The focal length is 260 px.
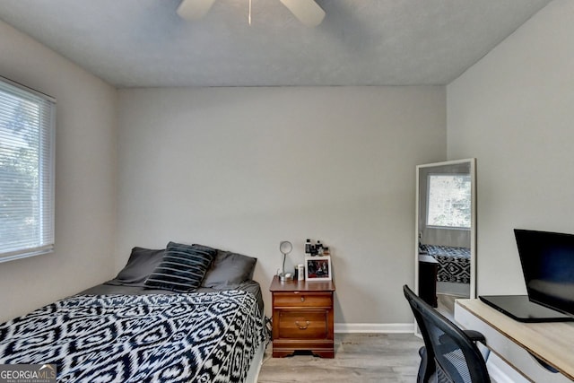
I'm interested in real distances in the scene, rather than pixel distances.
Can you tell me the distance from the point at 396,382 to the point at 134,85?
372 centimetres

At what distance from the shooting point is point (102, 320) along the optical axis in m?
1.78

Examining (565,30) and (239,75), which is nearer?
(565,30)

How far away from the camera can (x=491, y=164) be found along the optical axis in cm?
217

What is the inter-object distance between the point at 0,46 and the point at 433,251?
12.7ft

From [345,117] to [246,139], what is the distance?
1.11 metres

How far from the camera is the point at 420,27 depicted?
1867 mm

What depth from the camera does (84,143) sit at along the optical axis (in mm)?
2516

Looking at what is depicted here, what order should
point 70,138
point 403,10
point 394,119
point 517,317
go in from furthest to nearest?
point 394,119 > point 70,138 > point 403,10 > point 517,317

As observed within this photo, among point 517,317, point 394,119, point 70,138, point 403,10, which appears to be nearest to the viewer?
point 517,317

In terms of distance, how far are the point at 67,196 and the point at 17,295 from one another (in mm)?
828

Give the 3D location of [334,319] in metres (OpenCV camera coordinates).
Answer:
(0.52, 1.38, 2.82)

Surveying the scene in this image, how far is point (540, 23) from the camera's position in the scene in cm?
172

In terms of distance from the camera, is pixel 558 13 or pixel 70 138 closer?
pixel 558 13

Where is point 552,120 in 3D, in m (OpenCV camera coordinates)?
(1.67, -0.45, 1.65)

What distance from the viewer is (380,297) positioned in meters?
2.81

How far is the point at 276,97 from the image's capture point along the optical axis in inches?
112

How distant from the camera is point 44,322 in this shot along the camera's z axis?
1755mm

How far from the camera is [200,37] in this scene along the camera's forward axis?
6.50 ft

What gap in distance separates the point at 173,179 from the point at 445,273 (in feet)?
9.60

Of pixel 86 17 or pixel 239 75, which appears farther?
pixel 239 75

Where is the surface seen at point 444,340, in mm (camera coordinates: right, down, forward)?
(642, 607, 1070)

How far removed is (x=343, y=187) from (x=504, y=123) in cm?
143
